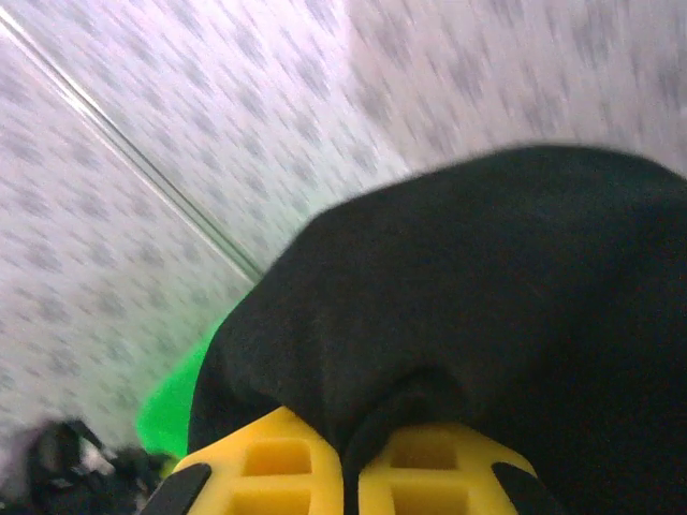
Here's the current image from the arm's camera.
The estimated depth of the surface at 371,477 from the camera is 59 mm.
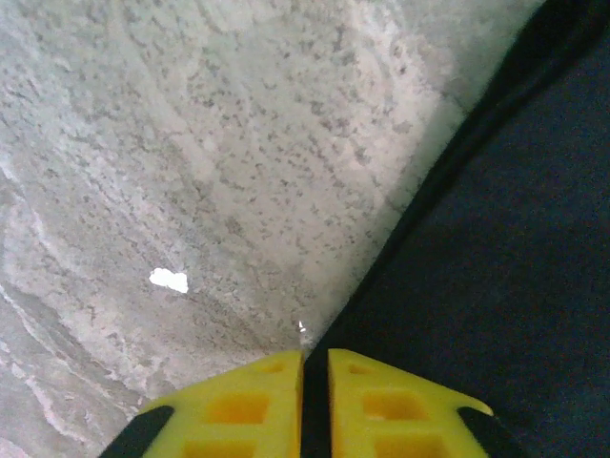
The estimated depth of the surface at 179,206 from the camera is 83 mm.
